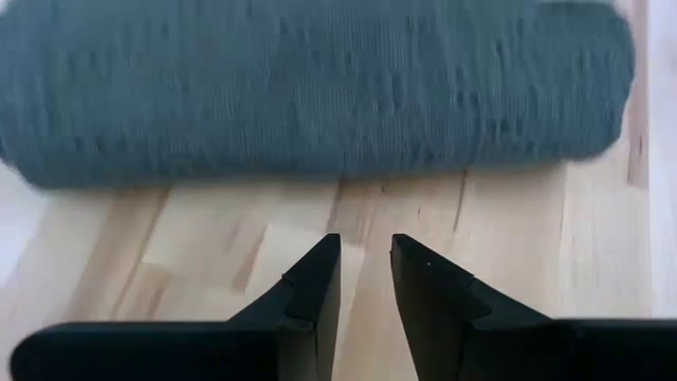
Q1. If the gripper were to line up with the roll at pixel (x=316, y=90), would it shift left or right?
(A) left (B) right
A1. (A) left

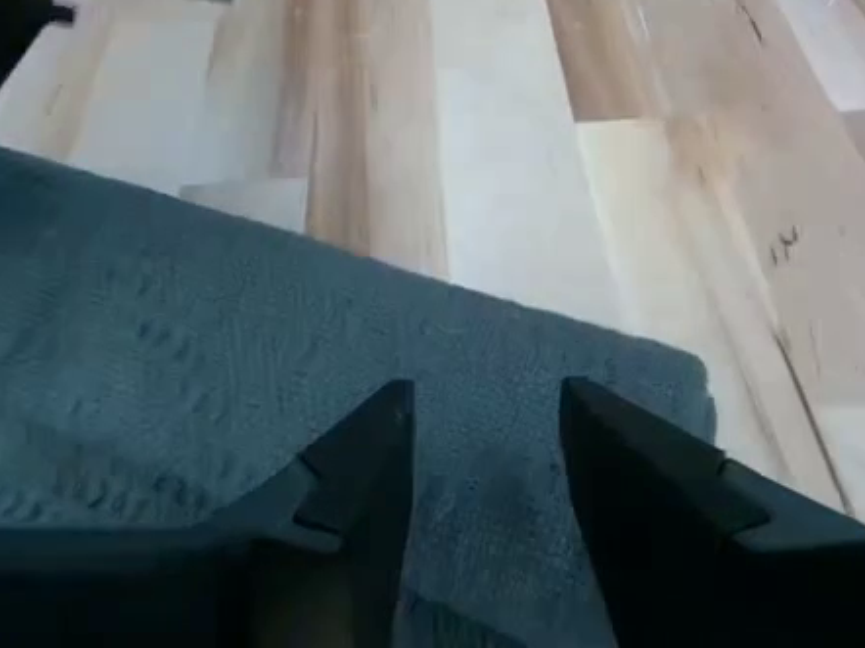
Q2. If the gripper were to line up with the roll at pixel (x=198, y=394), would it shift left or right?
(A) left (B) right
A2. (A) left

